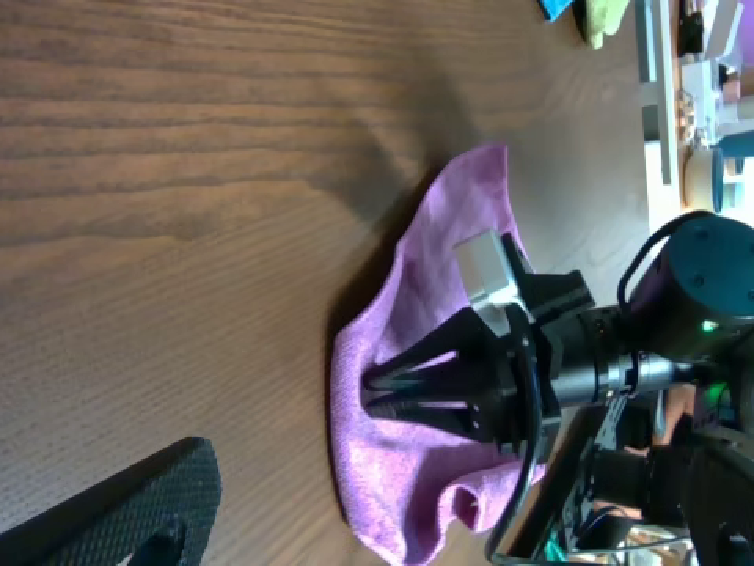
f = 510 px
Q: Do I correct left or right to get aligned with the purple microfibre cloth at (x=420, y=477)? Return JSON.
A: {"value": "left"}
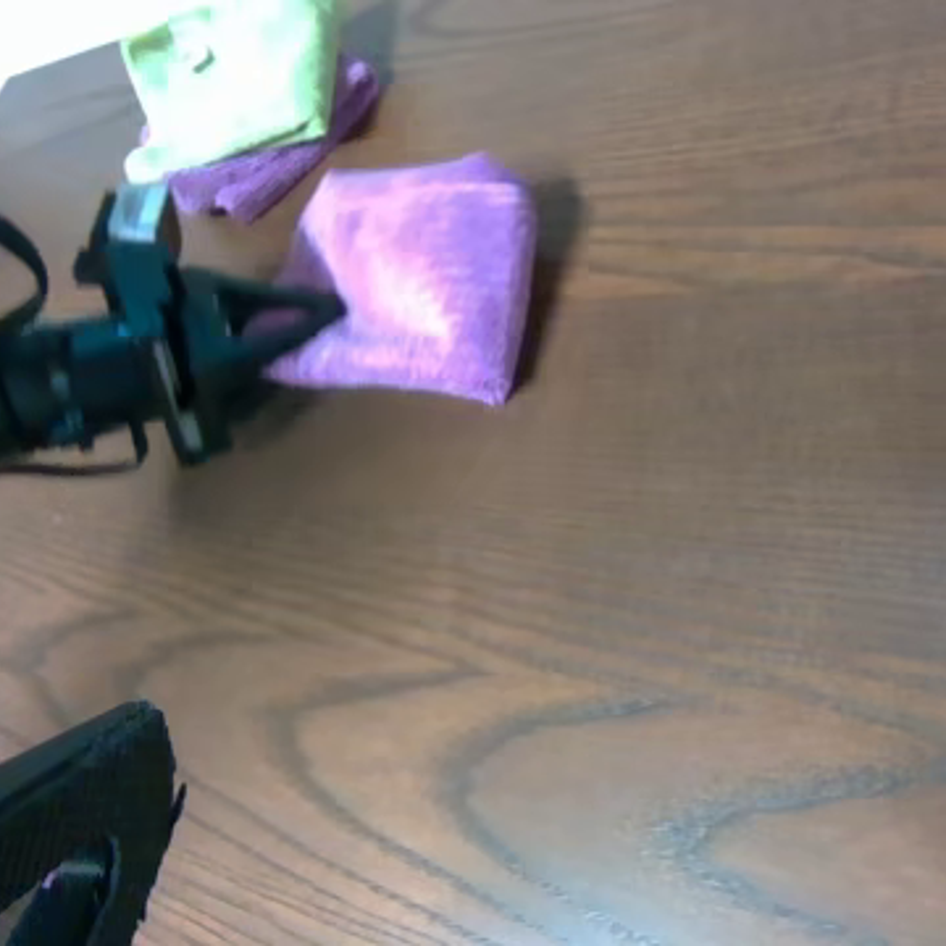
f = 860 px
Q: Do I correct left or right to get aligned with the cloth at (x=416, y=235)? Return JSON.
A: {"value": "left"}
